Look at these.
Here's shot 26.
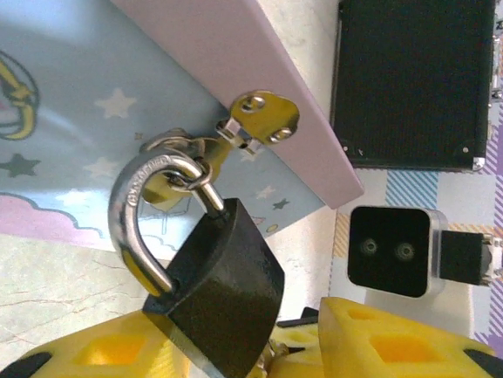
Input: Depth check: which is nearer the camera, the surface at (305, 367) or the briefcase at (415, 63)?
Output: the surface at (305, 367)
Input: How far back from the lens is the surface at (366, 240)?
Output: 17.5 centimeters
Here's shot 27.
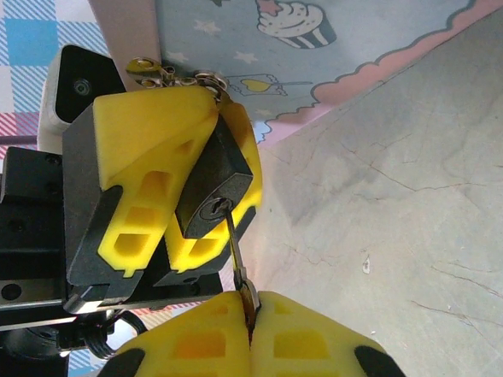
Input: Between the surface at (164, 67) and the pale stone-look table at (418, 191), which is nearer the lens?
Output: the surface at (164, 67)
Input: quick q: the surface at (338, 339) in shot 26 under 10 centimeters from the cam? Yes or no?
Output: yes
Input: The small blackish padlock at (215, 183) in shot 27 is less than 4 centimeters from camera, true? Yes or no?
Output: no
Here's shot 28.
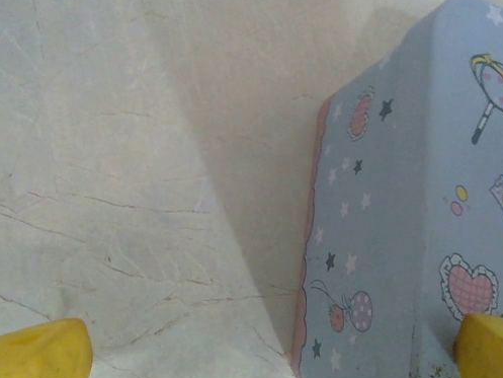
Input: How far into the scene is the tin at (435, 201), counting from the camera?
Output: 9.3 centimeters
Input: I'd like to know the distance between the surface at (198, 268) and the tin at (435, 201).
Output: 8.8 centimeters
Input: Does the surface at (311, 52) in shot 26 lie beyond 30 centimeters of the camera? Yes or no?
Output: yes
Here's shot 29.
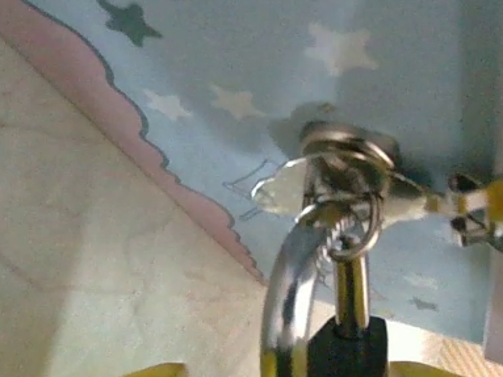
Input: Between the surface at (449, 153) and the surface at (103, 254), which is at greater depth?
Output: the surface at (103, 254)
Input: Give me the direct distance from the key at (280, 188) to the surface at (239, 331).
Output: 7.1 centimeters
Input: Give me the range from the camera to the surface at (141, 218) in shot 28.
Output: 14.5 centimeters
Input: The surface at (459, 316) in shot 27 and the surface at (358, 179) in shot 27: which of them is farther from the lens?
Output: the surface at (358, 179) in shot 27
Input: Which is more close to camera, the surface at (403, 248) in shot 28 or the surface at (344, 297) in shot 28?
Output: the surface at (403, 248) in shot 28
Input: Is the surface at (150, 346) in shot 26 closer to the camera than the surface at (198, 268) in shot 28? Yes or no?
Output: yes
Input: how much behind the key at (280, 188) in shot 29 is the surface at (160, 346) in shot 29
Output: 3.0 centimeters
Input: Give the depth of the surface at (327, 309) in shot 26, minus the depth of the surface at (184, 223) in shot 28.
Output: -6.4 centimeters
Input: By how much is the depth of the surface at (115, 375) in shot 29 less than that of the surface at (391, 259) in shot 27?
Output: 6.5 centimeters
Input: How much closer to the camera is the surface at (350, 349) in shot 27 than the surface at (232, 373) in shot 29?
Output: 7.2 centimeters
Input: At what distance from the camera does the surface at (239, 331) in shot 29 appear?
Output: 13.5 centimeters
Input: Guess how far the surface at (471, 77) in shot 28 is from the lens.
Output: 10.1 centimeters
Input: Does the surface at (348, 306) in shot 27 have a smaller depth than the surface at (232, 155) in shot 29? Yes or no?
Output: no
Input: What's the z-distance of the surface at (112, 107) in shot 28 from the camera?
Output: 14.7 centimeters
